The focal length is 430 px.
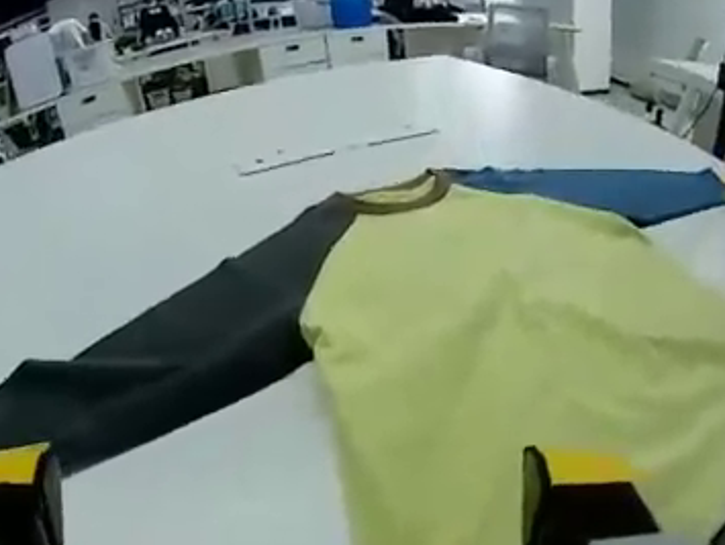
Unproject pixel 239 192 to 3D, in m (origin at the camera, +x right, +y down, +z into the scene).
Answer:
(-0.147, -0.098, 0.503)

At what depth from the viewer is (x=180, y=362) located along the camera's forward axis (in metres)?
0.27

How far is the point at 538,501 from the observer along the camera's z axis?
8.6 centimetres

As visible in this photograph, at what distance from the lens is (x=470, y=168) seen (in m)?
0.51

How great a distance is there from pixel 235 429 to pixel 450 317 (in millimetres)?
159

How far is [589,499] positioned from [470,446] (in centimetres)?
15.3

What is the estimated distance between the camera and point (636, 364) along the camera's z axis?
0.25m

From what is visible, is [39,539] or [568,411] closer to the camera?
[39,539]

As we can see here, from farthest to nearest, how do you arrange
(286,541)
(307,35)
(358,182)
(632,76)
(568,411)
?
(632,76) > (307,35) > (358,182) > (568,411) > (286,541)

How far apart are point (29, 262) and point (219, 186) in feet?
0.89

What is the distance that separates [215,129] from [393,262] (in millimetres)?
525

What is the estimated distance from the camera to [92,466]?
20.9cm

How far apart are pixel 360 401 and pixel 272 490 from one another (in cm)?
7.2

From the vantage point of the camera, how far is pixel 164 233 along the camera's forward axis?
1.463 feet

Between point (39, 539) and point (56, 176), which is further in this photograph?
point (56, 176)

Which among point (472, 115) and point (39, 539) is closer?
point (39, 539)

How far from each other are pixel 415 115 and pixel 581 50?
3.98 meters

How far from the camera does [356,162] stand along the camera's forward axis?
21.41 inches

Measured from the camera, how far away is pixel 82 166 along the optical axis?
0.68m

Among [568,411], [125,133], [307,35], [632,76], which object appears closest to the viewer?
[568,411]

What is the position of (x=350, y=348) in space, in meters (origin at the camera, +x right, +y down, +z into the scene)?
(-0.007, 0.047, 0.268)

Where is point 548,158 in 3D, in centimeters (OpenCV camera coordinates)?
(25.3, -14.9, 52.7)

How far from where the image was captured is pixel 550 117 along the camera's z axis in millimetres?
661
